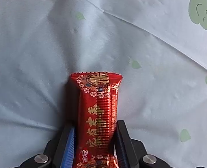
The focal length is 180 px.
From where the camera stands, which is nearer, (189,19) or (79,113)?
(79,113)

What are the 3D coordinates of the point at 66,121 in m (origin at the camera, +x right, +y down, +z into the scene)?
(-0.025, 0.026, 0.118)

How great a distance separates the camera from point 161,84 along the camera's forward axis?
143 mm

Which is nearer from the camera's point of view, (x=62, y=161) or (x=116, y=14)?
(x=62, y=161)

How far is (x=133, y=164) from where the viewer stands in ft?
0.250

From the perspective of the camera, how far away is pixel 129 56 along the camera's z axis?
14.3 cm

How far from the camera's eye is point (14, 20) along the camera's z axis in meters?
0.128

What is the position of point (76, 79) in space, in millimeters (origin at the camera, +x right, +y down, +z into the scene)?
(-19, -3, 122)

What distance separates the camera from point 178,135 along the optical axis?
5.34 inches

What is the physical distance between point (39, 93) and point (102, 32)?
70 millimetres

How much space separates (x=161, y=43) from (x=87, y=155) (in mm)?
115

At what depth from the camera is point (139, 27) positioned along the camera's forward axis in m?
0.153

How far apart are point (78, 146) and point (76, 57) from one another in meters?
0.065

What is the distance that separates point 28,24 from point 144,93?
109 mm

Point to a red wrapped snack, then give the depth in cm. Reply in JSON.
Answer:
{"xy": [97, 121], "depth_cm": 11.1}

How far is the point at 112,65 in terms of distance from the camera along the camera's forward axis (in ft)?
0.451

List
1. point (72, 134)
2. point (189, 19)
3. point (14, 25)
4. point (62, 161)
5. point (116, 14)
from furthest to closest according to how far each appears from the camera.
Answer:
point (189, 19) > point (116, 14) > point (14, 25) > point (72, 134) > point (62, 161)

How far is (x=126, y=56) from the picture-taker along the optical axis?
5.61 inches
